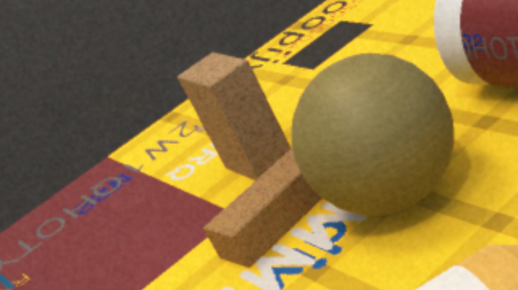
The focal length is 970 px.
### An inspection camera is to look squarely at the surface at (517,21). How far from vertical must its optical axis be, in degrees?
Roughly 60 degrees.

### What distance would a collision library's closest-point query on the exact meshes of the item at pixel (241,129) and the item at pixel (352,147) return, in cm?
Roughly 5.0 centimeters.

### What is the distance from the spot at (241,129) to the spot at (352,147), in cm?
Roughly 10.6 centimeters.

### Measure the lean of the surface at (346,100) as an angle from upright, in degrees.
Roughly 55 degrees.

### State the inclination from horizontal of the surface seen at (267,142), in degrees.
Roughly 90 degrees.

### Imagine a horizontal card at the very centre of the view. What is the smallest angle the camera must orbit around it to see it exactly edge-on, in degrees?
Roughly 26 degrees.

